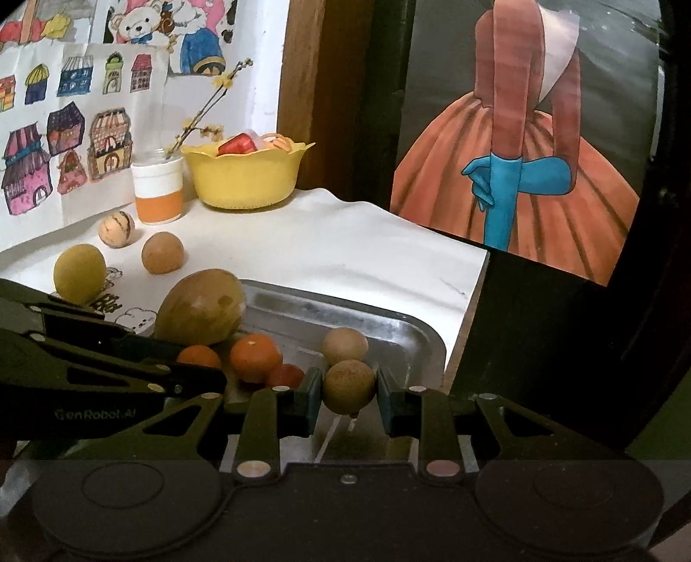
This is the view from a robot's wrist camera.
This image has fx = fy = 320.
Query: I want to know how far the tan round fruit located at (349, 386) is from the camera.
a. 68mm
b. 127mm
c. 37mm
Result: b
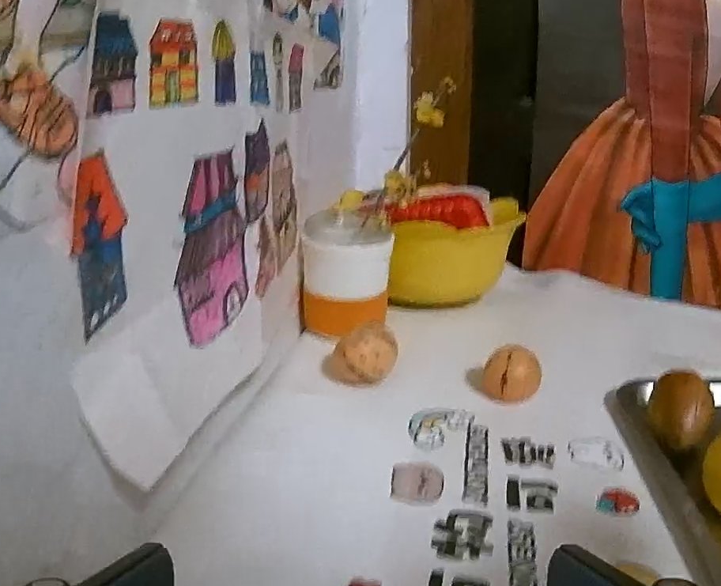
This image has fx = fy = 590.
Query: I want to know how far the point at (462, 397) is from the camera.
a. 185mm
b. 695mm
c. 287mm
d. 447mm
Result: d
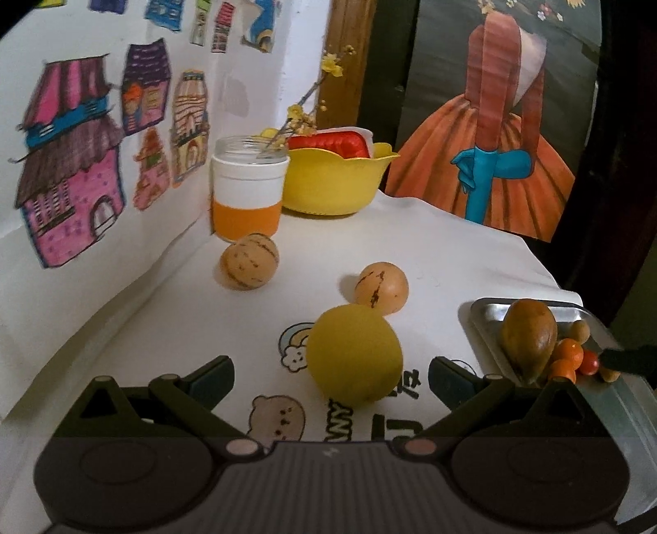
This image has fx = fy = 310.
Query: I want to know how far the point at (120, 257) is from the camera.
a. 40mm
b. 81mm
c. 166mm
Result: c
